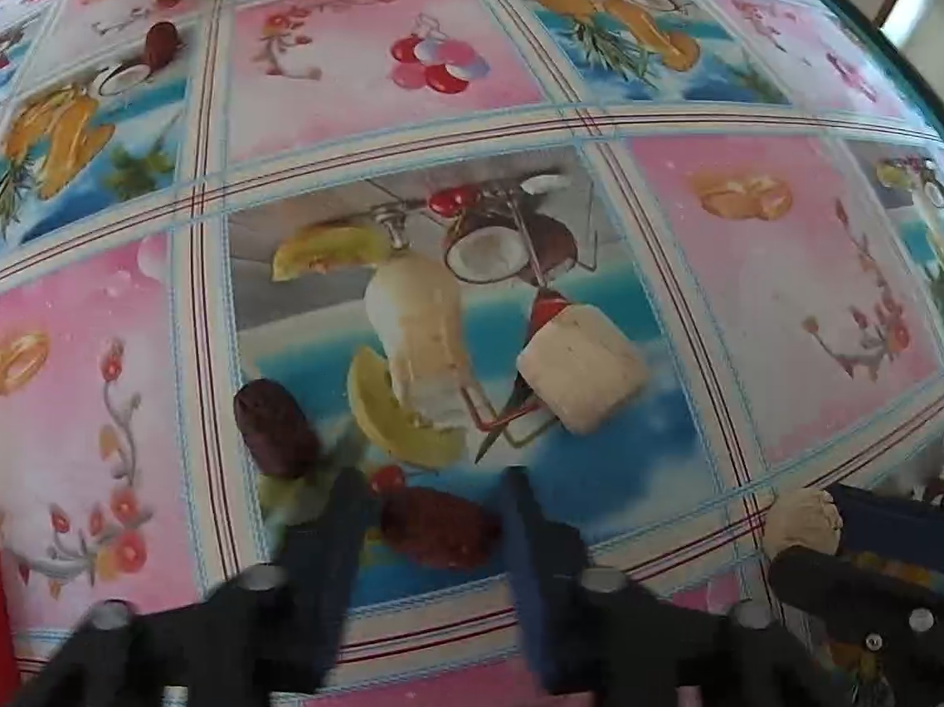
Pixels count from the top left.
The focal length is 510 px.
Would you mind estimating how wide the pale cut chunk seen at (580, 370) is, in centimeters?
2.6 cm

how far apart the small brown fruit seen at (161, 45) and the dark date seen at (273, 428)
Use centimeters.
20.8 cm

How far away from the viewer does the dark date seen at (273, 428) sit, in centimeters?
12.0 cm

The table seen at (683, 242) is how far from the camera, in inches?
6.1 in

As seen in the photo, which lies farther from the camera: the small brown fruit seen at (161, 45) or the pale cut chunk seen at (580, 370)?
the small brown fruit

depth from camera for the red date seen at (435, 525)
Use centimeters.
11.2 cm

